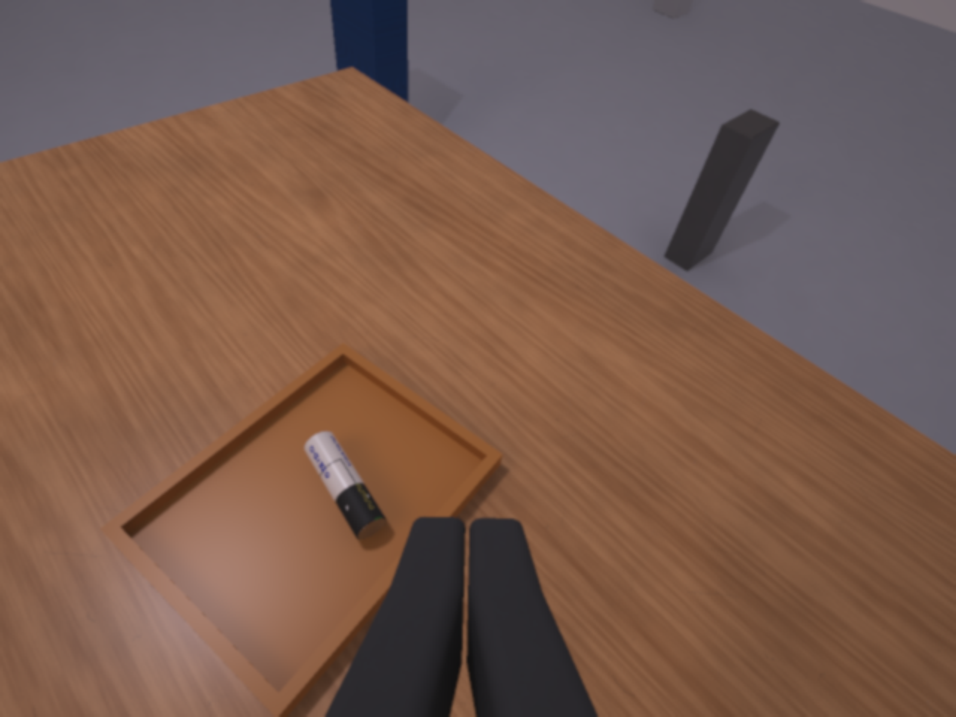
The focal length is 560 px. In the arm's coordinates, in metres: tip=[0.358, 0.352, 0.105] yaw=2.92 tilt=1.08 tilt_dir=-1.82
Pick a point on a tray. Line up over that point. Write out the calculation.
Tray: at (284, 529)
Where the gripper would land, going straight down: (440, 692)
Offset right in the picture ≈ -0.069 m
Offset up in the picture ≈ 0.057 m
Picture right, in the arm's axes = (cos(yaw), sin(yaw)) = (cos(2.92), sin(2.92)) = (-0.976, 0.220)
Picture up, in the arm's axes = (-sin(yaw), cos(yaw)) = (-0.220, -0.976)
Move = offset right · picture right + offset up · picture up = -0.069 · (-0.976, 0.220) + 0.057 · (-0.220, -0.976) = (0.055, -0.071) m
Target = tip + move = (0.358, 0.352) + (0.055, -0.071) = (0.413, 0.281) m
Distance to move = √(0.055² + (-0.071)²) = 0.090 m
Already lined up (within 0.02 m)? 0.090 ≥ 0.02, so no
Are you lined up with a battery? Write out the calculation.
Battery: at (345, 486)
Where the gripper would land, going straight down: (440, 692)
Offset right in the picture ≈ -0.045 m
Offset up in the picture ≈ 0.072 m
Picture right, in the arm's axes = (cos(yaw), sin(yaw)) = (cos(2.92), sin(2.92)) = (-0.976, 0.220)
Picture up, in the arm's axes = (-sin(yaw), cos(yaw)) = (-0.220, -0.976)
Move = offset right · picture right + offset up · picture up = -0.045 · (-0.976, 0.220) + 0.072 · (-0.220, -0.976) = (0.028, -0.080) m
Target = tip + move = (0.358, 0.352) + (0.028, -0.080) = (0.386, 0.272) m
Distance to move = √(0.028² + (-0.080)²) = 0.085 m
Lined up (within 0.02 m)? 0.085 ≥ 0.02, so no
